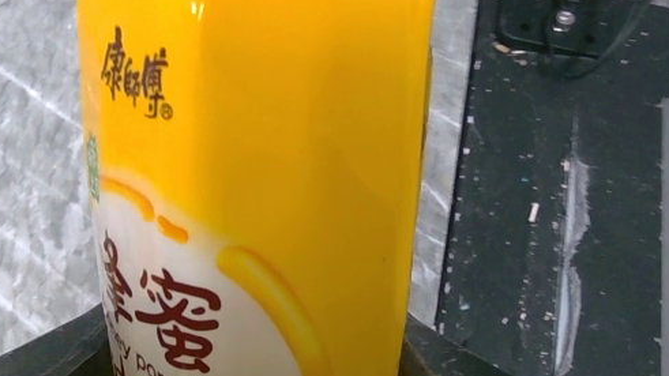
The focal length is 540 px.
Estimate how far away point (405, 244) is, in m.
0.073
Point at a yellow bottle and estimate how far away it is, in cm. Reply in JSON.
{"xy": [255, 27], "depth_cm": 5.4}
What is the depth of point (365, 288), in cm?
7.1
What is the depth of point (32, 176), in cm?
30.7
